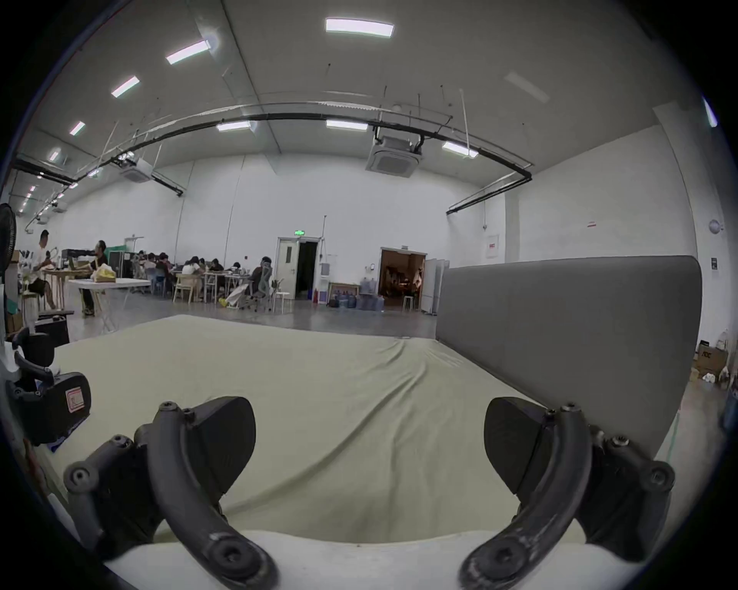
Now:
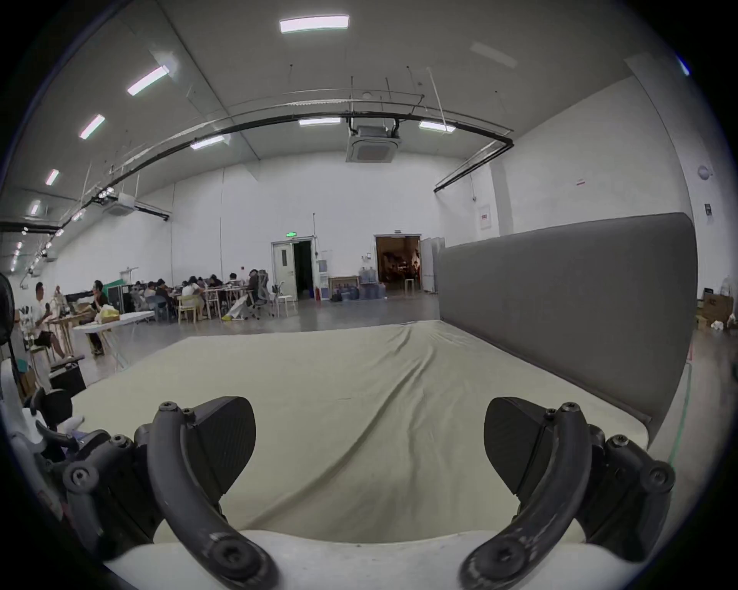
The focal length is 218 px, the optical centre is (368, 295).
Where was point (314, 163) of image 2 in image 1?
[334, 166]
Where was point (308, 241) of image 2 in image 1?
[315, 242]
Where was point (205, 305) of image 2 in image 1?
[203, 288]
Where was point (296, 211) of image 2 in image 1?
[308, 210]
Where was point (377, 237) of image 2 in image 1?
[384, 250]
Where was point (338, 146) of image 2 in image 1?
[360, 153]
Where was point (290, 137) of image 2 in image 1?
[315, 135]
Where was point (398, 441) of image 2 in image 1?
[380, 452]
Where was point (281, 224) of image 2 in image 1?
[291, 220]
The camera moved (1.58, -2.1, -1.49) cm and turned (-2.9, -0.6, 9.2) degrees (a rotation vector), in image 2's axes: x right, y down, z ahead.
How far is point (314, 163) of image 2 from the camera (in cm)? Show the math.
In image 1: (334, 166)
Lens distortion: too large to triangulate
Depth by eye ≈ 657.6 cm
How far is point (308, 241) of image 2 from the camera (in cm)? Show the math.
In image 1: (315, 242)
Lens distortion: small
Without the rotation = (315, 242) rotated by (2.9, 0.6, -9.2) degrees = (308, 239)
Parallax in y = 239 - 241 = -2 px, too small to triangulate
Depth by eye ≈ 695.4 cm
